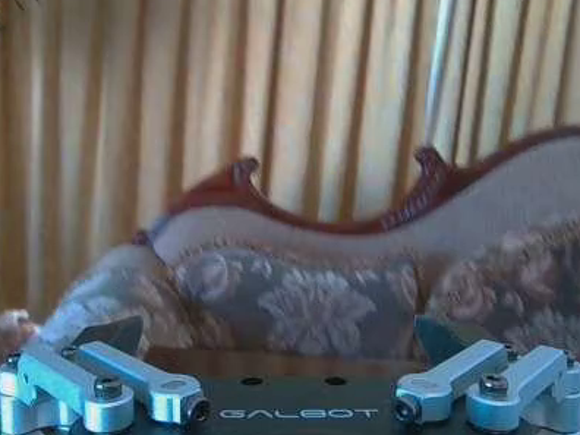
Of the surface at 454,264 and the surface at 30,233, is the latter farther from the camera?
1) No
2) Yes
2
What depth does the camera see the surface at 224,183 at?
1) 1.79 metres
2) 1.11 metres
1
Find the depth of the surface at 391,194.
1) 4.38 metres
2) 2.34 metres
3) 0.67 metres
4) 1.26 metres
2
